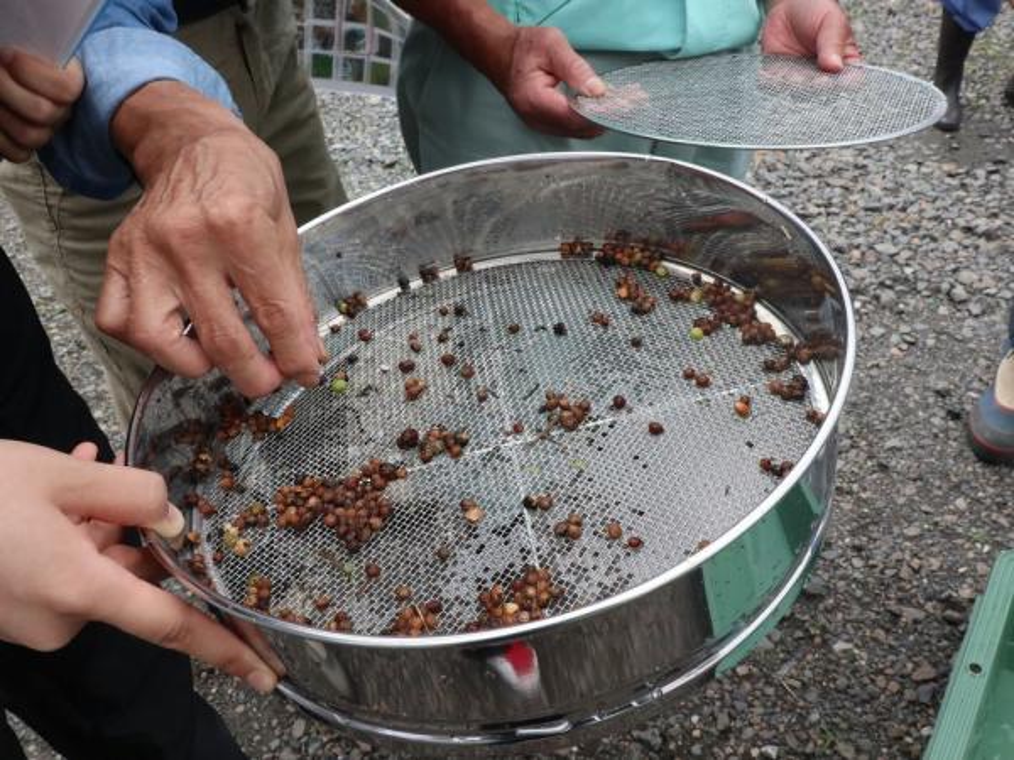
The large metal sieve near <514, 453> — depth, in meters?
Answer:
0.776 m
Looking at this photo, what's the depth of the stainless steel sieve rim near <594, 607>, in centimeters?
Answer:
59.1 cm
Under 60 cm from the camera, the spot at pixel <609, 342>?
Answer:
Nope
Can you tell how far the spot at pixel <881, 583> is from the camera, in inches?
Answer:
43.5 in
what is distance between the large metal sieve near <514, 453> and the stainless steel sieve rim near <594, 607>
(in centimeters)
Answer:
19.6 cm
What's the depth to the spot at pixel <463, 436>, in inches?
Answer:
31.0 in
